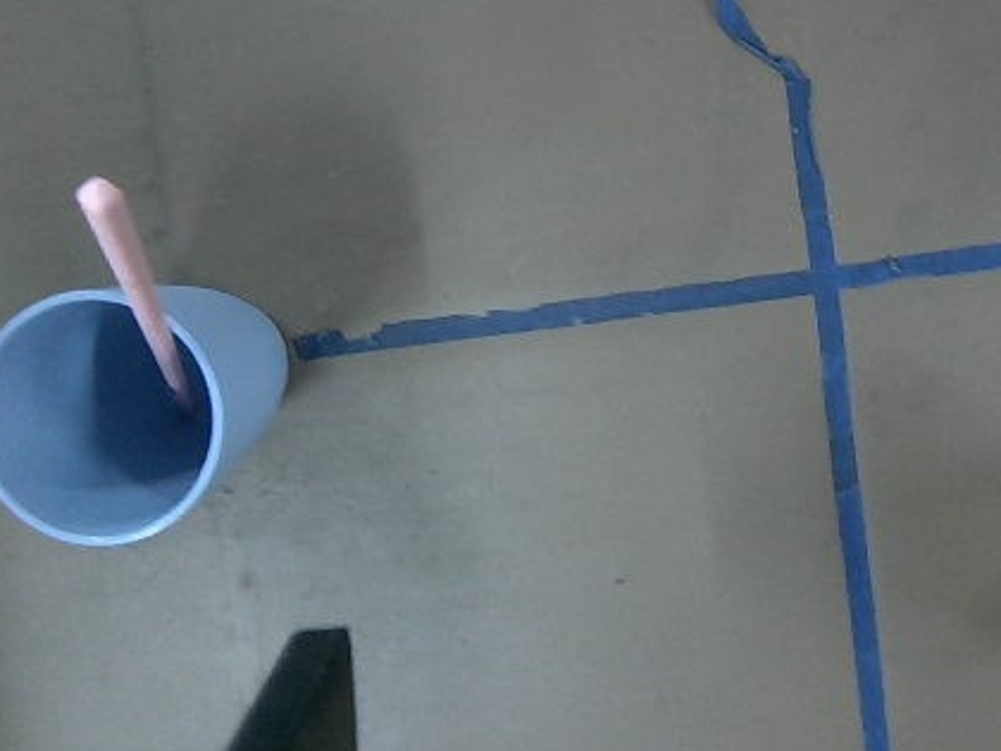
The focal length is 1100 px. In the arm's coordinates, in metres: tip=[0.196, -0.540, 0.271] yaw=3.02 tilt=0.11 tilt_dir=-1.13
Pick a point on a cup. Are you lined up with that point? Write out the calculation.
Cup: at (84, 442)
Where the gripper would land: (674, 396)
Error right in the picture ≈ -0.205 m
Error up in the picture ≈ -0.006 m
Picture right, in the arm's axes = (cos(yaw), sin(yaw)) = (cos(3.02), sin(3.02)) = (-0.993, 0.121)
Picture up, in the arm's axes = (-sin(yaw), cos(yaw)) = (-0.121, -0.993)
Move = error right × picture right + error up × picture up = -0.205 × (-0.993, 0.121) + (-0.006) × (-0.121, -0.993) = (0.204, -0.019) m
New position = tip + move = (0.196, -0.540) + (0.204, -0.019) = (0.400, -0.559) m
Distance to move = √(0.204² + (-0.019)²) = 0.205 m
Lined up (within 0.02 m)? 0.205 ≥ 0.02, so no
